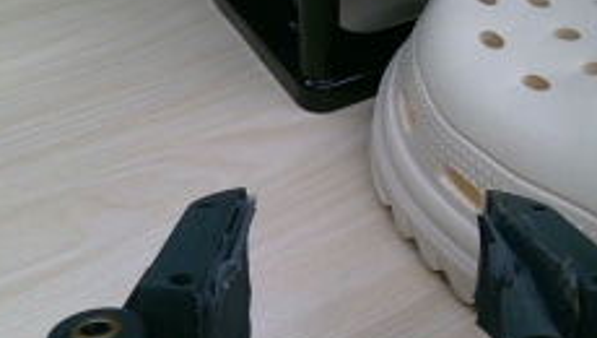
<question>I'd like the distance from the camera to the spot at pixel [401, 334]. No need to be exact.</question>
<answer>Around 18 cm.</answer>
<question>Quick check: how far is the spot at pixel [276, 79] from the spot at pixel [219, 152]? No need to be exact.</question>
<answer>Around 5 cm, point to point.</answer>
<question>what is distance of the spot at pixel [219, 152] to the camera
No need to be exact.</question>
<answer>24 cm or so.</answer>
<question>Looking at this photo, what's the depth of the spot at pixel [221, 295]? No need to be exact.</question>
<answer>Roughly 8 cm from the viewpoint.</answer>
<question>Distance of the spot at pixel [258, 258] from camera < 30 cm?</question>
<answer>yes</answer>
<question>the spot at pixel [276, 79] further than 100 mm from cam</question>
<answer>yes</answer>
